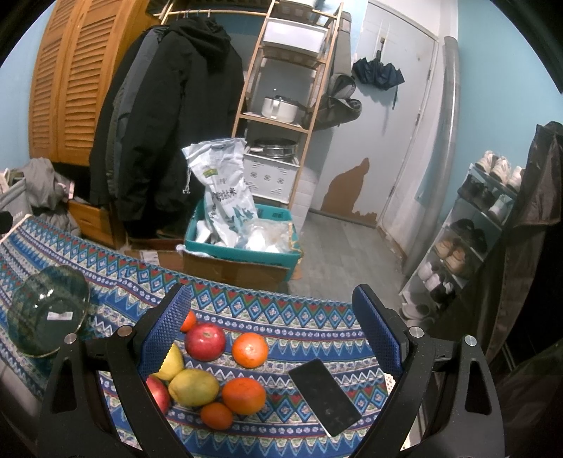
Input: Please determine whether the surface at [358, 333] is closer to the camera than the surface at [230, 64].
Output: yes
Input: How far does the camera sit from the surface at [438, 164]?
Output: 112.4 centimeters
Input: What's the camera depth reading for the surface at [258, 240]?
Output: 67.4 centimeters
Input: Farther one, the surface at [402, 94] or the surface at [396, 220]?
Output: the surface at [396, 220]
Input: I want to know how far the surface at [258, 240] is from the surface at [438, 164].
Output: 135.5 centimeters
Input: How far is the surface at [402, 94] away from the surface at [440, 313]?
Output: 158.2 centimeters
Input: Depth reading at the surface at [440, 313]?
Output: 79.0 centimeters
